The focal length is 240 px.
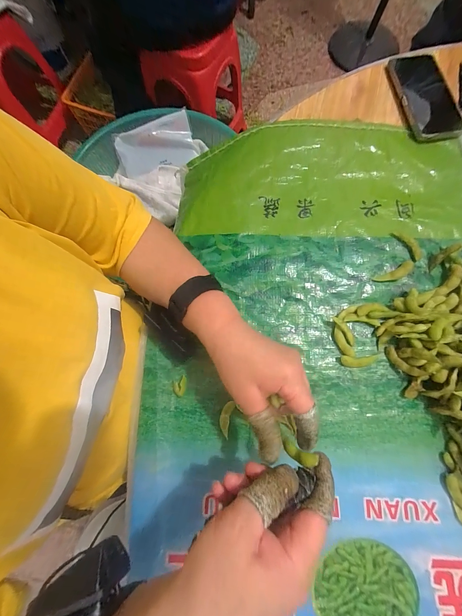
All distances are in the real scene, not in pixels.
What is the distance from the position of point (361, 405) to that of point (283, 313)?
0.14 metres

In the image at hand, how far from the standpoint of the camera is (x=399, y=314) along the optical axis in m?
0.30

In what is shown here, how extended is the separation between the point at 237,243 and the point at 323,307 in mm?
143

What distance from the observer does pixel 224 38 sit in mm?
857

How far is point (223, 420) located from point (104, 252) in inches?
9.37

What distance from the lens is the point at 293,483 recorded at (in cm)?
18.7

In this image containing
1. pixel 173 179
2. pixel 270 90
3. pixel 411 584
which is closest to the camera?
pixel 411 584

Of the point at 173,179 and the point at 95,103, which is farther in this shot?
the point at 95,103

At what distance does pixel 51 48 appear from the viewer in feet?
3.72

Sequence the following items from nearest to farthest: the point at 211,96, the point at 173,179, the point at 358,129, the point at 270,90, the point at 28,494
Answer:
1. the point at 28,494
2. the point at 358,129
3. the point at 173,179
4. the point at 211,96
5. the point at 270,90

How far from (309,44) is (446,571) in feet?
6.52

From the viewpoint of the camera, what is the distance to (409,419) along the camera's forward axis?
287mm

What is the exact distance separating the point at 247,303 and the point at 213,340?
0.329 ft

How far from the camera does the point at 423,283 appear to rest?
1.046ft

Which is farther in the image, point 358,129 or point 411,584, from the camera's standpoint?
point 358,129

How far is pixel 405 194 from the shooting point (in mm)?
352

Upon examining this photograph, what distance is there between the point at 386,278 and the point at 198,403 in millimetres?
290

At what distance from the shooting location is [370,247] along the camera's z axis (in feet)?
1.08

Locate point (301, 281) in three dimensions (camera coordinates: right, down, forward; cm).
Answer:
(9.4, -3.5, 32.0)

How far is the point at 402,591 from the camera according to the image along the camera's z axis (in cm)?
25.0

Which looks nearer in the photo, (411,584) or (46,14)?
(411,584)

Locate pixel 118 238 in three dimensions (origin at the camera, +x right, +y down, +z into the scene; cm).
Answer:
(-12.7, -7.9, 27.1)

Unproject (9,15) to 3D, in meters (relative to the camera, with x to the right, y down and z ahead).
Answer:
(-0.824, -1.089, 0.893)
